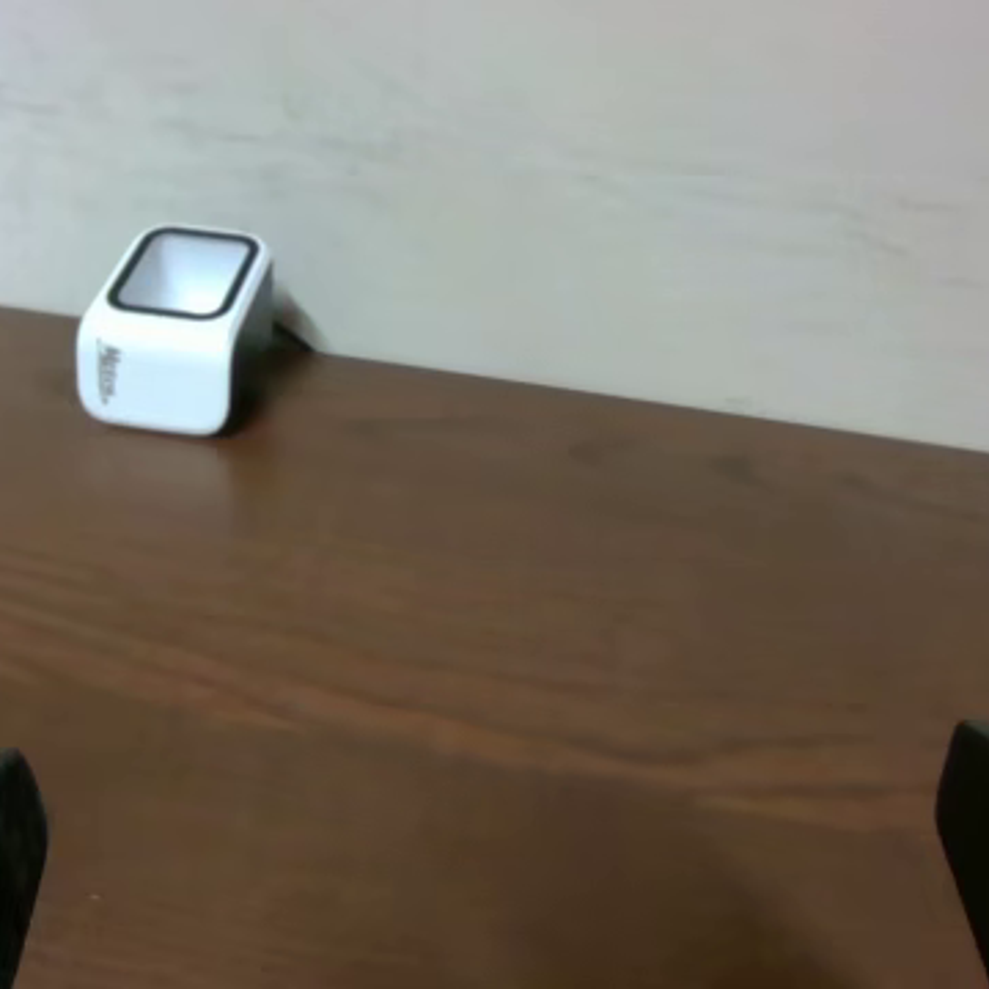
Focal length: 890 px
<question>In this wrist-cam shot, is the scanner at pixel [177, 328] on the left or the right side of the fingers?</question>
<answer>left</answer>
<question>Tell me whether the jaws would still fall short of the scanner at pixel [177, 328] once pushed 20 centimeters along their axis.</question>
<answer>yes</answer>
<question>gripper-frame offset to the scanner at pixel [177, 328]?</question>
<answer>left 16.1 centimeters / down 4.7 centimeters / forward 39.7 centimeters</answer>
